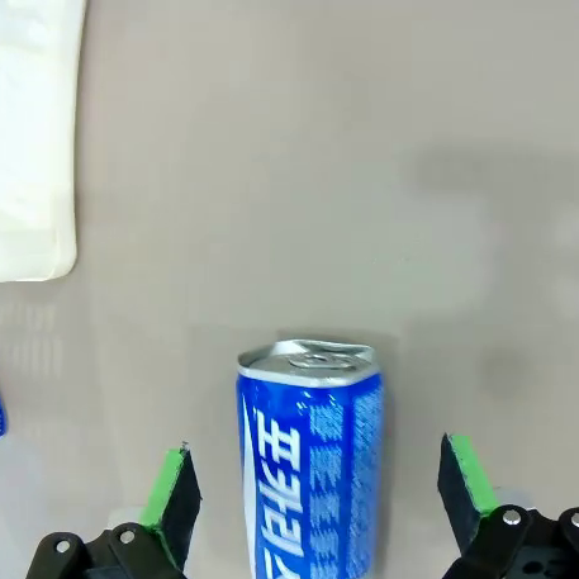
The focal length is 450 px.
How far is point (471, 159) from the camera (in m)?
0.155
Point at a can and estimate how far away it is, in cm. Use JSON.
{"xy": [309, 393], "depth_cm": 13.9}
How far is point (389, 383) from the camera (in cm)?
18.0
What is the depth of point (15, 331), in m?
0.242
